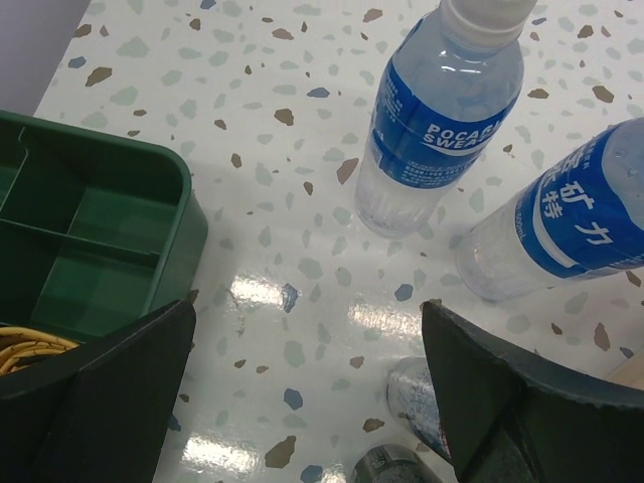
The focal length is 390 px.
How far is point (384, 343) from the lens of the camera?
295mm

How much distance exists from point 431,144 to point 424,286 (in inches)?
5.94

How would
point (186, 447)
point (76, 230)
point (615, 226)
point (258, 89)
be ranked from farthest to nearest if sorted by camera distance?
point (258, 89), point (76, 230), point (186, 447), point (615, 226)

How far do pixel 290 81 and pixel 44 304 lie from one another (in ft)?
0.886

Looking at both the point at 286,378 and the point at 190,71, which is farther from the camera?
the point at 190,71

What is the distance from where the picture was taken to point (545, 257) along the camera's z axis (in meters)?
0.205

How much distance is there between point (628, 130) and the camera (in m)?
0.158

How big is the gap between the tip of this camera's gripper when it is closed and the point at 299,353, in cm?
15.4

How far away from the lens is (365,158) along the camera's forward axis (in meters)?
0.249

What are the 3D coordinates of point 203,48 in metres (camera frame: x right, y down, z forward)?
(-0.116, -0.181, 0.360)

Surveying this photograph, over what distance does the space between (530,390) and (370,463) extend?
0.208 meters

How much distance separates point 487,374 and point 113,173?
0.938 feet

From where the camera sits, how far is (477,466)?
3.78 inches

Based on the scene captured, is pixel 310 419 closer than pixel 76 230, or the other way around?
pixel 310 419

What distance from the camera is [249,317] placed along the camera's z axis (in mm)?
296

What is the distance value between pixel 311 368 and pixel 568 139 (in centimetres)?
29.9

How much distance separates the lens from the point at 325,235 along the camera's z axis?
31.6cm

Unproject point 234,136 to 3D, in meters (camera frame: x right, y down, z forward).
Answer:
(-0.081, -0.093, 0.337)

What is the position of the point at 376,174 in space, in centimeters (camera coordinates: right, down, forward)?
(2.9, -4.2, 23.8)

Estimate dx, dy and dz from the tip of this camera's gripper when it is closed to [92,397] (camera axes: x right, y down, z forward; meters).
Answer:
(-0.043, 0.008, -0.065)

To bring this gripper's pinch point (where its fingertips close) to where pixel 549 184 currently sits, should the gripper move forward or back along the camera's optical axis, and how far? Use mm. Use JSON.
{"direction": "forward", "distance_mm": 42}

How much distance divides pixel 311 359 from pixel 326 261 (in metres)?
0.076

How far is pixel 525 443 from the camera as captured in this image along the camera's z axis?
0.240 feet

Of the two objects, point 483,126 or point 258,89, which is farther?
point 258,89

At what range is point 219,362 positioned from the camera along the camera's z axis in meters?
0.287

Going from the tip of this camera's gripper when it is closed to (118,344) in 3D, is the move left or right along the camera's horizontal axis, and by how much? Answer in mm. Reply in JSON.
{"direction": "left", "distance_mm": 45}

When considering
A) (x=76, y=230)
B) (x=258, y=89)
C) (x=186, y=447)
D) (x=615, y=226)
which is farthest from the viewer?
(x=258, y=89)
